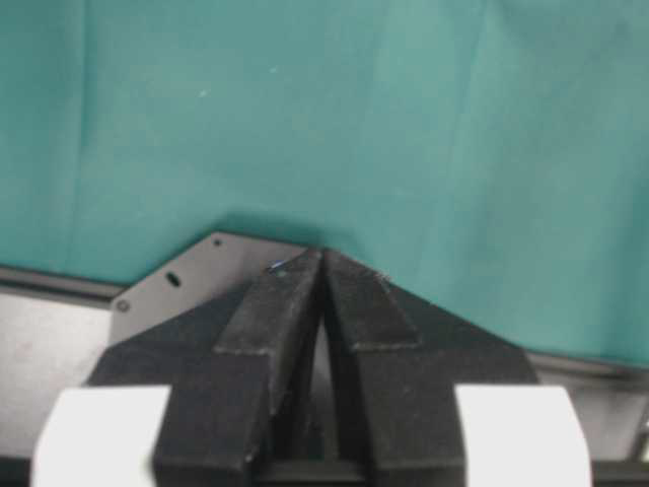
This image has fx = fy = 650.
Range to point 615,14? Answer in cm. Answer: about 40.5 centimetres
Range to the black base plate seen at 194,279? Answer in cm. Answer: about 44.4 centimetres
Range to point 358,237? Answer in cm. Answer: about 44.0 centimetres
Range to point 165,342? Answer in cm. Answer: about 9.8 centimetres
Range to point 21,78? Answer in cm. Answer: about 39.7 centimetres
